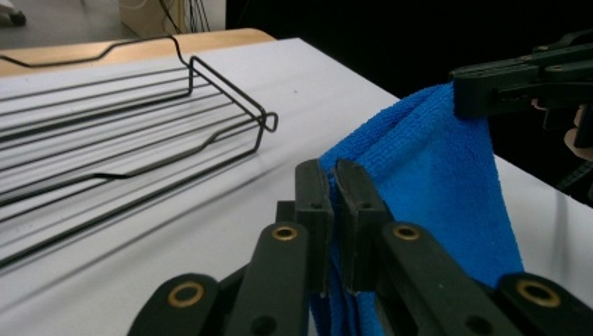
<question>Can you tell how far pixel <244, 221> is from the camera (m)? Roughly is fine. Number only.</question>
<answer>0.22</answer>
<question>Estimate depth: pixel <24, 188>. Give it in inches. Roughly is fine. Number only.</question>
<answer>8</answer>
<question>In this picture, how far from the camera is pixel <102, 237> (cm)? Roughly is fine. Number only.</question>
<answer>19</answer>
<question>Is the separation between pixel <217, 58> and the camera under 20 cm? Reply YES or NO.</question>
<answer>NO</answer>
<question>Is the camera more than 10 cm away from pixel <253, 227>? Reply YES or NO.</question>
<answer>YES</answer>
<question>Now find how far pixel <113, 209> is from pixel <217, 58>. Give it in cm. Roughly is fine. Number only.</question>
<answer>27</answer>
